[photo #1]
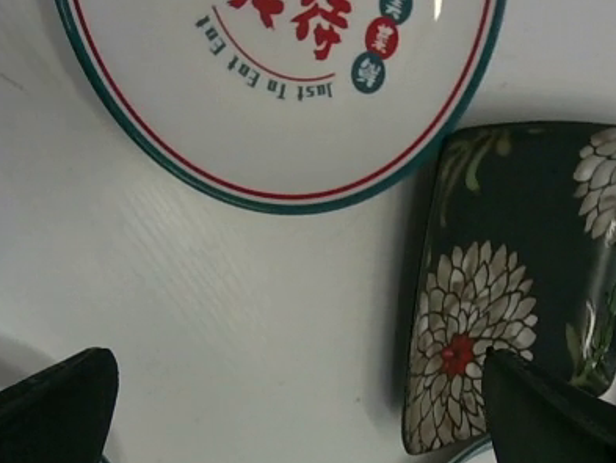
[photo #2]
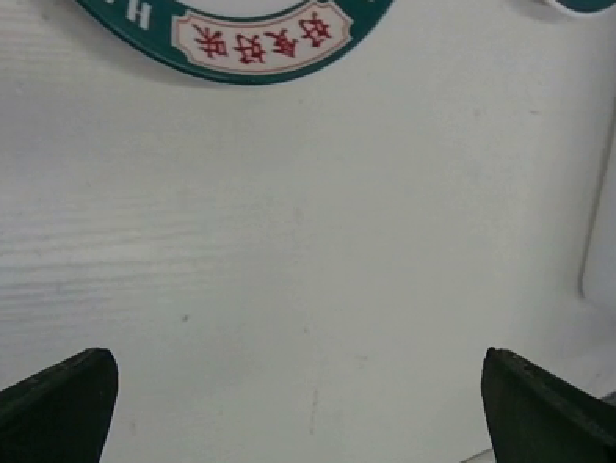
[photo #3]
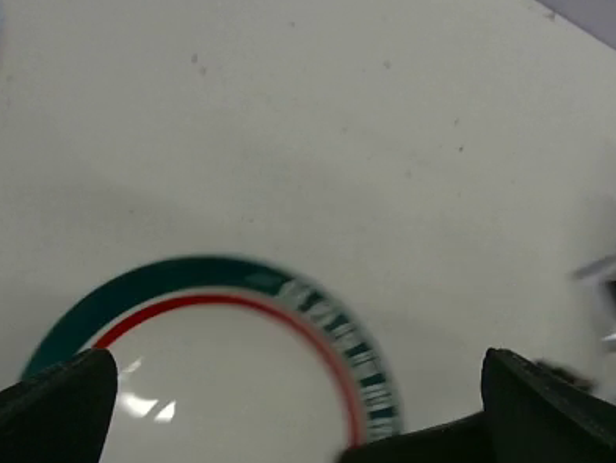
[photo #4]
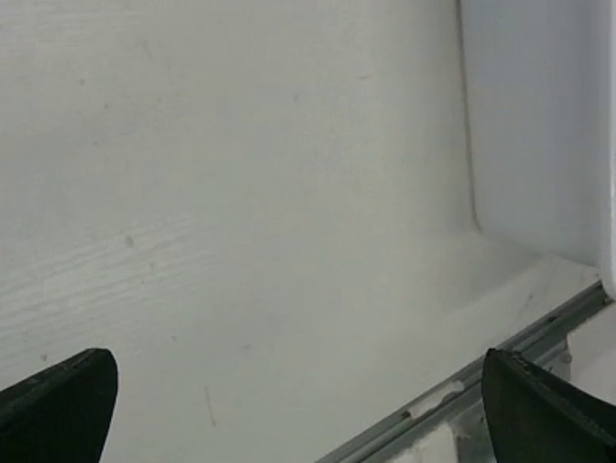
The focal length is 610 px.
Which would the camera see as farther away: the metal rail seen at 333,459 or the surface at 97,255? the metal rail seen at 333,459
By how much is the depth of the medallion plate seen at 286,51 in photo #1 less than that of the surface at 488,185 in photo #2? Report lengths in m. 0.142 metres
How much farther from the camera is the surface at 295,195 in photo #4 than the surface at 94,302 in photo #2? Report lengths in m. 0.159 metres
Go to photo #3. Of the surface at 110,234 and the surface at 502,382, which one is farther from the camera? the surface at 110,234
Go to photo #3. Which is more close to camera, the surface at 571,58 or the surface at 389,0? the surface at 389,0
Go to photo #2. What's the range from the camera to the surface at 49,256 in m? 0.243 metres
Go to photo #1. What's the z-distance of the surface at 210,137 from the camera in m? 0.253 metres
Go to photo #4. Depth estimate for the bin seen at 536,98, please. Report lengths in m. 0.444 metres
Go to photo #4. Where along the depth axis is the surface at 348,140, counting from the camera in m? 0.442 metres
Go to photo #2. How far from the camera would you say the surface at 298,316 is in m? 0.331 metres
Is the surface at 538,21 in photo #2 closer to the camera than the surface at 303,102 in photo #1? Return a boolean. false
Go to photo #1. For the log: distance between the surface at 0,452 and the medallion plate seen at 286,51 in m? 0.207 metres
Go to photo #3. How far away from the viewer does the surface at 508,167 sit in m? 0.628 metres
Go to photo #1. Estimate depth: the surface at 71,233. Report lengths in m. 0.246 metres
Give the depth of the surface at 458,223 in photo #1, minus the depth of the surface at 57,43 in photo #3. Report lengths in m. -0.135 metres
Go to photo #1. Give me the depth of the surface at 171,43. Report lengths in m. 0.240 metres
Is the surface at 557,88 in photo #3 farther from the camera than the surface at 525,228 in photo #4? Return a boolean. true
